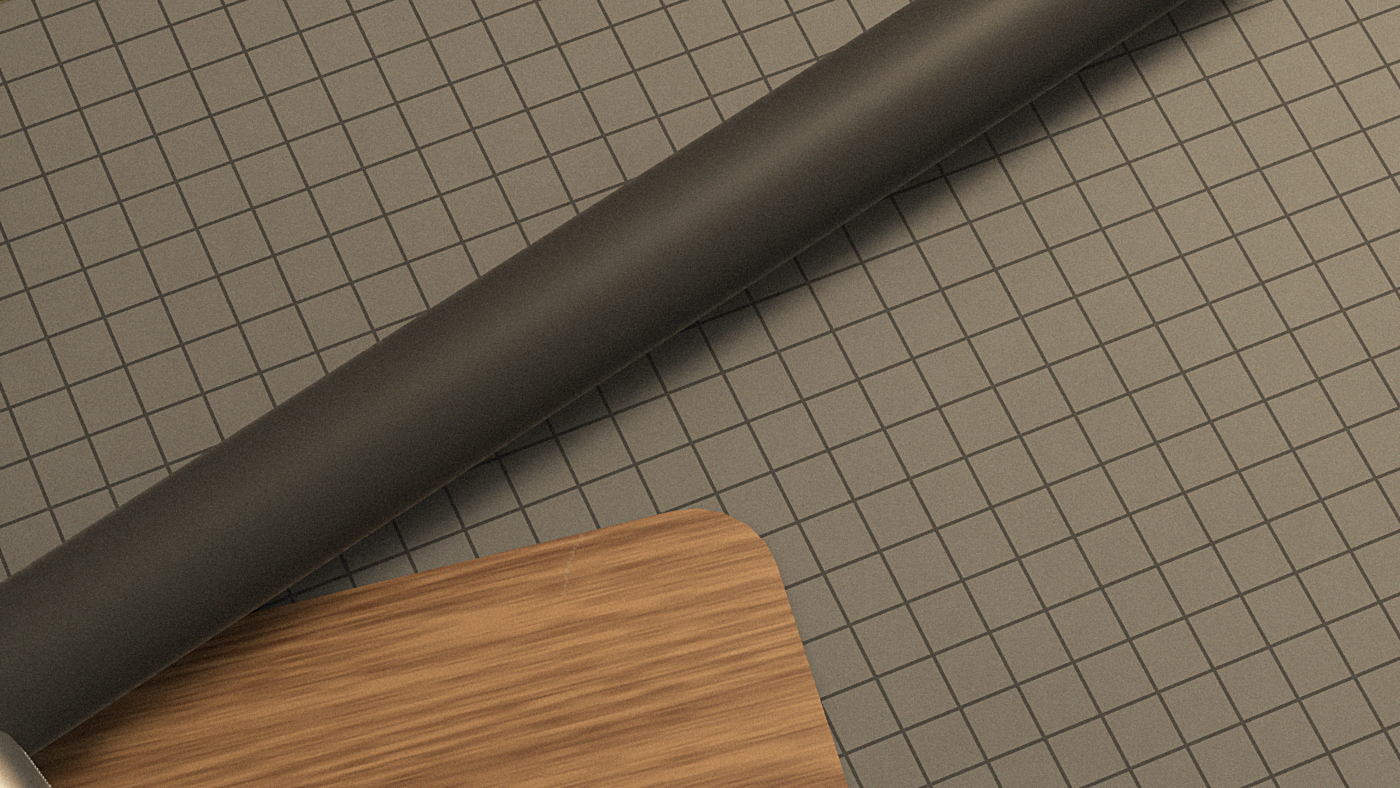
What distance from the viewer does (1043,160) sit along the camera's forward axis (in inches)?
26.86

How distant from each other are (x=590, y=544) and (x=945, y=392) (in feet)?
0.212

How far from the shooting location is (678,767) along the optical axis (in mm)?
627

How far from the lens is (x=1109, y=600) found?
64.3cm

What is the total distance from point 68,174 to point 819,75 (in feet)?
0.420

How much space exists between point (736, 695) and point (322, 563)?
68mm

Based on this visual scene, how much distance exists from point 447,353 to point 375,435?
0.018 m

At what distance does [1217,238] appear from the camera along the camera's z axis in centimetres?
67.5

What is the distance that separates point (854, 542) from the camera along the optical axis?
0.647 meters

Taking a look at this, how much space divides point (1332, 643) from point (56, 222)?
0.222 meters

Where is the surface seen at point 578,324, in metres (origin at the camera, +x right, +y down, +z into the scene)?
(-0.019, -0.011, 0.638)

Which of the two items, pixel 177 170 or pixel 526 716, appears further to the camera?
pixel 177 170

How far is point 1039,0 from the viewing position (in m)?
0.667

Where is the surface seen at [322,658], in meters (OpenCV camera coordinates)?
(-0.060, 0.042, 0.635)

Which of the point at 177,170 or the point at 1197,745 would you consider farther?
the point at 177,170

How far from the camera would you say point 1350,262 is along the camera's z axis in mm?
674

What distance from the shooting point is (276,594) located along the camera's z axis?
2.068 ft

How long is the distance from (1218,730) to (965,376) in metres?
0.074

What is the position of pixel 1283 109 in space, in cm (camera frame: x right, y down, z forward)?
(10.0, -4.9, 68.8)

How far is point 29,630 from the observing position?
608mm
